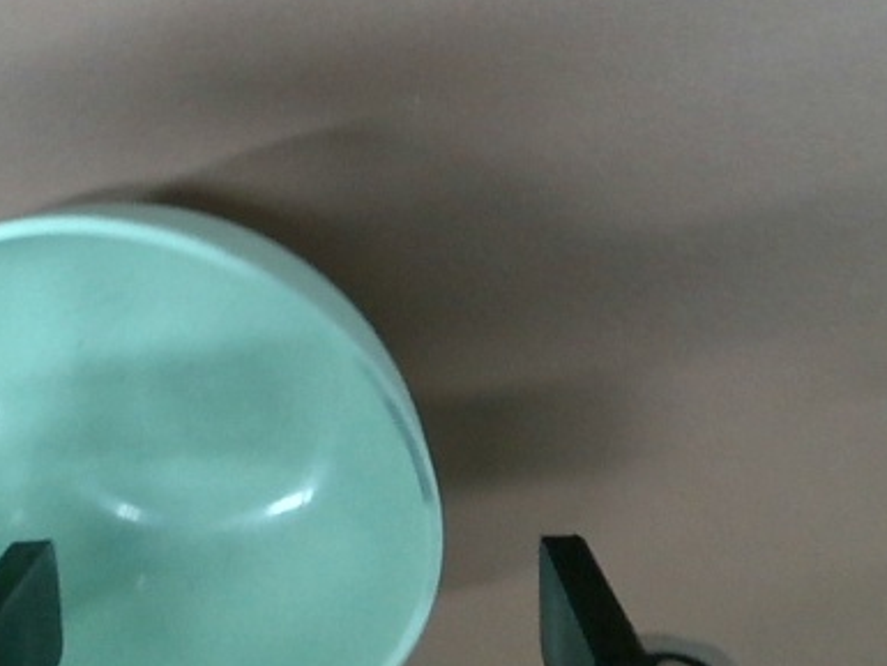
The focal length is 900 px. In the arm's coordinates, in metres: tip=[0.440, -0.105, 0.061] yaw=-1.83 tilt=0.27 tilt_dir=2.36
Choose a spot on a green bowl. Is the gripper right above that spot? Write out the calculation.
Green bowl: at (137, 482)
Where the gripper would land: (347, 388)
Error right in the picture ≈ -0.058 m
Error up in the picture ≈ -0.033 m
Picture right, in the arm's axes = (cos(yaw), sin(yaw)) = (cos(-1.83), sin(-1.83)) = (-0.256, -0.967)
Picture up, in the arm's axes = (-sin(yaw), cos(yaw)) = (0.967, -0.256)
Move = error right × picture right + error up × picture up = -0.058 × (-0.256, -0.967) + (-0.033) × (0.967, -0.256) = (-0.017, 0.065) m
New position = tip + move = (0.440, -0.105) + (-0.017, 0.065) = (0.423, -0.040) m
Length of the move = √((-0.017)² + 0.065²) = 0.067 m
Lined up (within 0.02 m)? 0.067 ≥ 0.02, so no
